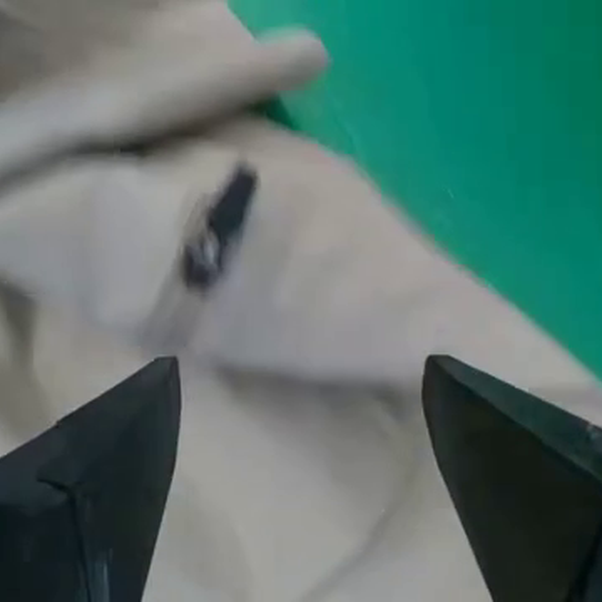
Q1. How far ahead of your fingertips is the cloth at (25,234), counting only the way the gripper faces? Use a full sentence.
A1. Counting only the direction the gripper points, the cloth at (25,234) is ahead of the jaw tips by 86 millimetres.

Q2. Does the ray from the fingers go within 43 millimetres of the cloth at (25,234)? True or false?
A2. false

